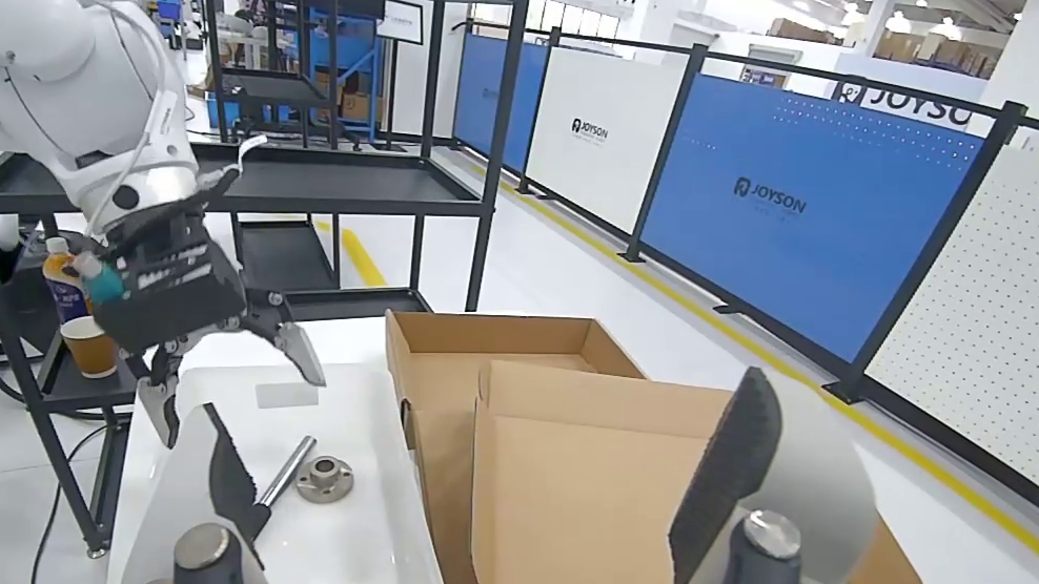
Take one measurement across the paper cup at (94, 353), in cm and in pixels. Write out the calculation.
Actual size ≈ 13.3 cm
Endpoints: (77, 318), (106, 375)
Apparent size = √((106 - 77)² + (375 - 318)²) = 64 px
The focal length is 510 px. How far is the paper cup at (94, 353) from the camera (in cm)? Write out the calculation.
Depth = focal length · actual size / apparent size = 510 · 13.3 / 64 = 106.0 cm
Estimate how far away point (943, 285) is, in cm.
168.1
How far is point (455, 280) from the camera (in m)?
2.309
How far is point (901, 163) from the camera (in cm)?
175.2
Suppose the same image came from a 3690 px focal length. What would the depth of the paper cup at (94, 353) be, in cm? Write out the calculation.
Depth = focal length · actual size / apparent size = 3690 · 13.3 / 64 = 766.8 cm
